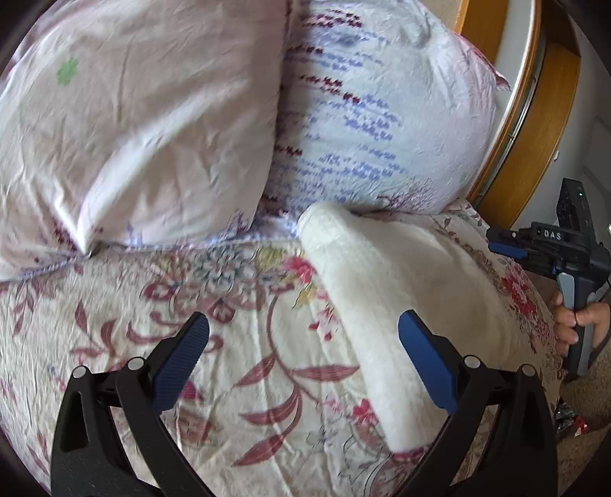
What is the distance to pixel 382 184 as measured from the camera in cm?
28.8

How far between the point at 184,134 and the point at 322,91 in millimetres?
147

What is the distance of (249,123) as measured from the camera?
179mm

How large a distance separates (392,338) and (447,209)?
43.5cm

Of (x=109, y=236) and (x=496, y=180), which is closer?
(x=109, y=236)

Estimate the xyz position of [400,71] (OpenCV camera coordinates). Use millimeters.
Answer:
(109, -203, 194)

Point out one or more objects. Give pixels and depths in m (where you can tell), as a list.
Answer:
- white pillow (382, 126): 0.232 m
- cream fleece garment (386, 291)
- pale pink pillow (126, 126): 0.121 m
- floral bedspread (172, 306): 0.185 m

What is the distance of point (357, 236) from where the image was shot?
0.722 ft

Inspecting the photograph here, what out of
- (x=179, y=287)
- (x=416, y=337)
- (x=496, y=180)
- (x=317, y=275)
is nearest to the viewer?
(x=416, y=337)

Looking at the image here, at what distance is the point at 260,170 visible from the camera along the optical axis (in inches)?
8.67

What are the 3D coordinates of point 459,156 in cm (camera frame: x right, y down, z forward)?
(23.4, -14.0, 27.9)

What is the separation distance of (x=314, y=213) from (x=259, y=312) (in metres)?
0.13

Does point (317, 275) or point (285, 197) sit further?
point (285, 197)

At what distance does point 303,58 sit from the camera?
18.7cm

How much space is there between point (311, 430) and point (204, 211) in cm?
20.4

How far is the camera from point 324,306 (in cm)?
22.4

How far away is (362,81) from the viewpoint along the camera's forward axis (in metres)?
0.20

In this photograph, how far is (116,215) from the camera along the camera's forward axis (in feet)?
0.51
